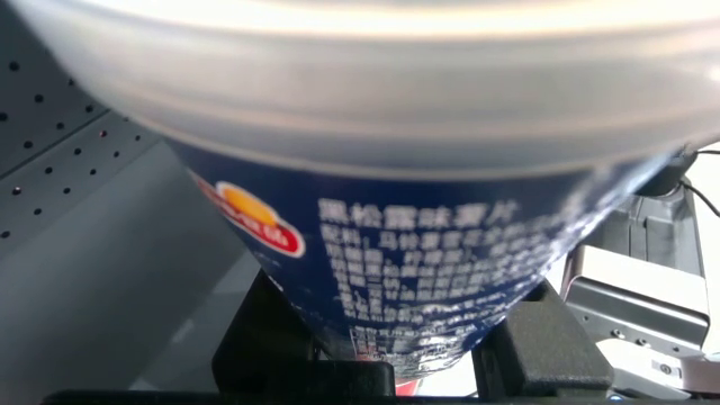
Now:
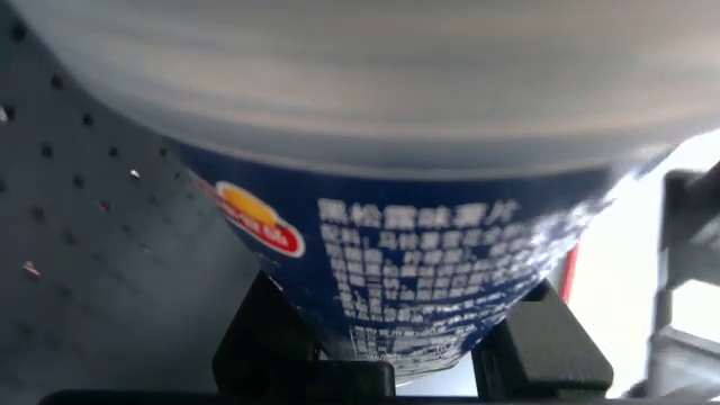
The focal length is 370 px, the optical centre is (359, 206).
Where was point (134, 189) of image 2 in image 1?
[63, 85]
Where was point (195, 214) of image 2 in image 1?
[126, 132]
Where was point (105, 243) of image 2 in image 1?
[30, 127]
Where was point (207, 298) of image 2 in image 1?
[128, 203]
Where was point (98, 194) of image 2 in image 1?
[25, 76]
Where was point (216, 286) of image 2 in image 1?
[138, 195]
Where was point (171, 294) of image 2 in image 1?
[95, 197]
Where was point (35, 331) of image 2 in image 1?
out of view
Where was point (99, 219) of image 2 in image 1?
[25, 102]
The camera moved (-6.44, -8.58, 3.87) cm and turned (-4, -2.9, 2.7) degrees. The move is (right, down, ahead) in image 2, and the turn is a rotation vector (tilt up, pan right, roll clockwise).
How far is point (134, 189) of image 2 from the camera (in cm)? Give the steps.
Match in image 1: (63, 85)
Lens distortion: small
Without the rotation = (63, 85) rotated by (4, 2.9, -2.7) degrees = (80, 75)
Shift in y = 75 - 189 = -114 px
Pixels from centre = 75 - 206 = -131 px
Depth = (focal length · move down - pixels from centre · move ahead) / shift = (370 · (-8.58) - (-131) · 3.87) / (-114) = (-3174.6 - (-506.97)) / (-114) = -2667.63 / (-114) = 23.4 cm
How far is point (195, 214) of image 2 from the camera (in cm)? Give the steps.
Match in image 1: (126, 132)
Lens distortion: small
Without the rotation = (126, 132) rotated by (4, 2.9, -2.7) degrees = (144, 118)
Shift in y = 118 - 214 = -96 px
Pixels from centre = 118 - 206 = -88 px
Depth = (focal length · move down - pixels from centre · move ahead) / shift = (370 · (-8.58) - (-88) · 3.87) / (-96) = (-3174.6 - (-340.56)) / (-96) = -2834.04 / (-96) = 29.5 cm
